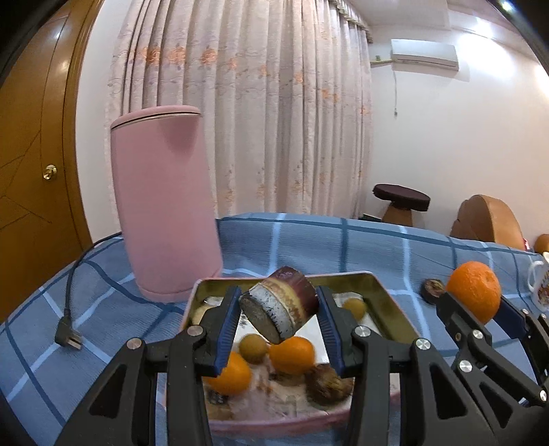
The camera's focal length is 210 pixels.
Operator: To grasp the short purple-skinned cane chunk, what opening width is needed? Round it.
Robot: 4cm
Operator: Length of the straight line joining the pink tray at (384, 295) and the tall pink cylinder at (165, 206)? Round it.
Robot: 25cm
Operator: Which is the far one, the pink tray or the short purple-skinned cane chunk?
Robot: The pink tray
